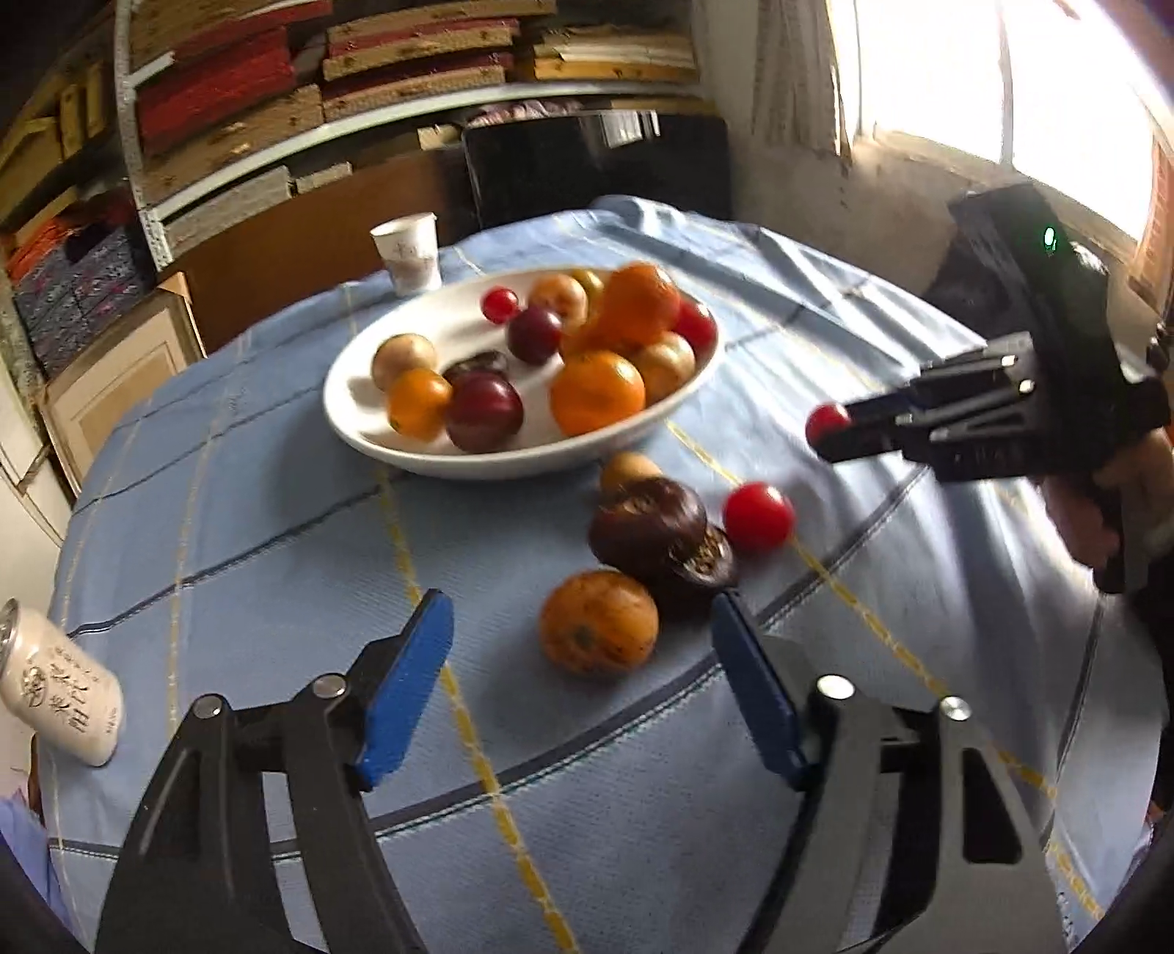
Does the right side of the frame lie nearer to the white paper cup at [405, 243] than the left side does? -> No.
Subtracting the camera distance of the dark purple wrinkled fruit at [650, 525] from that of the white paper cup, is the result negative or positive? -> Positive.
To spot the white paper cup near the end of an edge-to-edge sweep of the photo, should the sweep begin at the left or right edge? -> Right.
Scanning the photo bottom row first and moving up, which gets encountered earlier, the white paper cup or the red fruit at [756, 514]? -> The red fruit.
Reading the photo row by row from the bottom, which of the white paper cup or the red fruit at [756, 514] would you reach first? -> The red fruit.
